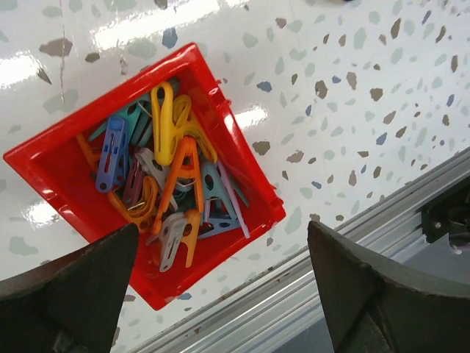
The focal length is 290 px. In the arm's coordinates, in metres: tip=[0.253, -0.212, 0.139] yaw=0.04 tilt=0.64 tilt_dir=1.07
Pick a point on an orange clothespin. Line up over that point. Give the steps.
Orange clothespin: pixel (186, 151)
Going straight down, the gripper lands at: (192, 184)
Error right in the image ≈ -0.002 m
Error up in the image ≈ 0.024 m
Image right, in the arm's axes = (cos(yaw), sin(yaw)) = (cos(0.04), sin(0.04)) = (0.999, 0.040)
Image up, in the arm's axes = (-sin(yaw), cos(yaw)) = (-0.040, 0.999)
Move = error right · image right + error up · image up = -0.002 · (0.999, 0.040) + 0.024 · (-0.040, 0.999) = (-0.003, 0.024) m
New position = tip + move = (0.253, -0.212) + (-0.003, 0.024) = (0.250, -0.188) m
Distance to move = √((-0.003)² + 0.024²) = 0.024 m
Already lined up (within 0.02 m)? 0.024 ≥ 0.02, so no
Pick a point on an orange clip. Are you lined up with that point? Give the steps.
Orange clip: pixel (189, 235)
Going straight down, the gripper lands at: (192, 184)
Error right in the image ≈ -0.002 m
Error up in the image ≈ -0.048 m
Image right, in the arm's axes = (cos(yaw), sin(yaw)) = (cos(0.04), sin(0.04)) = (0.999, 0.040)
Image up, in the arm's axes = (-sin(yaw), cos(yaw)) = (-0.040, 0.999)
Move = error right · image right + error up · image up = -0.002 · (0.999, 0.040) + (-0.048) · (-0.040, 0.999) = (0.000, -0.048) m
New position = tip + move = (0.253, -0.212) + (0.000, -0.048) = (0.253, -0.260) m
Distance to move = √(0.000² + (-0.048)²) = 0.048 m
Lined up (within 0.02 m)? 0.048 ≥ 0.02, so no
